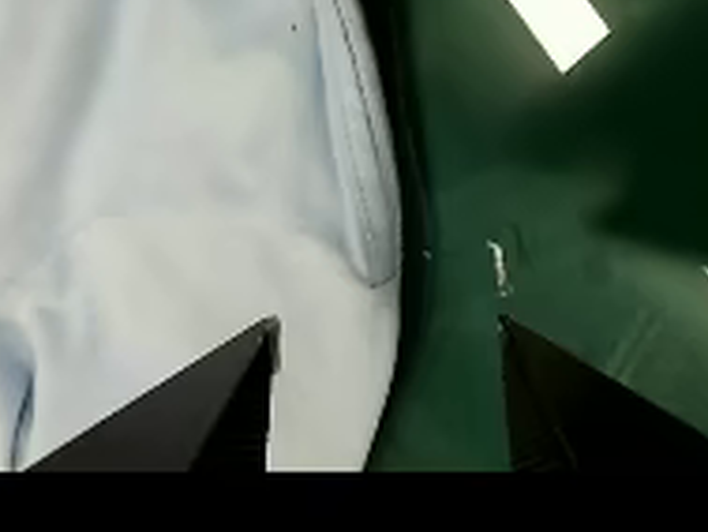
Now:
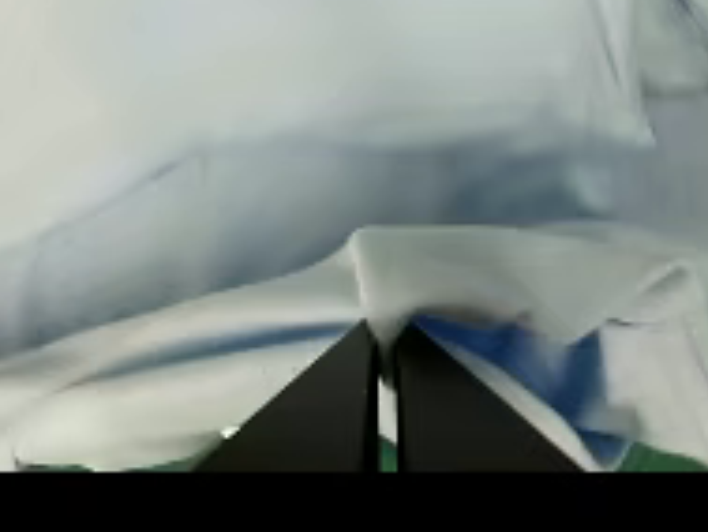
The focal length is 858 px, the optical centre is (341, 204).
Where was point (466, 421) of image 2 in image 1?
on the gripper
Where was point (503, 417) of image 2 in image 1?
on the gripper
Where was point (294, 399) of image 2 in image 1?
on the gripper
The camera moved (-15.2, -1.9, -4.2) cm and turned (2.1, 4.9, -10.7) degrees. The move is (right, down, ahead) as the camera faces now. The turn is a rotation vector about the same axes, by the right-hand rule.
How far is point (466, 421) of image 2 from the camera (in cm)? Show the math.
Same point in image 1: it moves with the camera, so can't triangulate
Depth: about 11.9 cm
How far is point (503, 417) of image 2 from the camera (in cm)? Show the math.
Same point in image 1: it moves with the camera, so can't triangulate
Depth: about 12.0 cm
